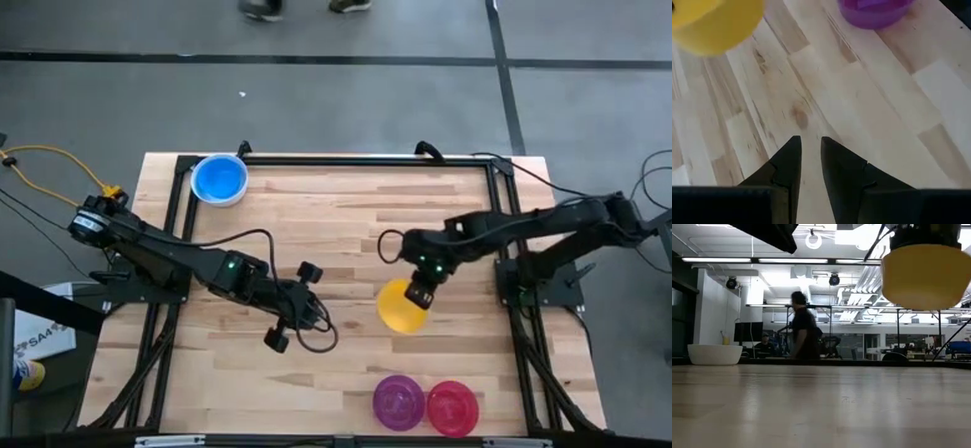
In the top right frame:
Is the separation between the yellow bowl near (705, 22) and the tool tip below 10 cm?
No.
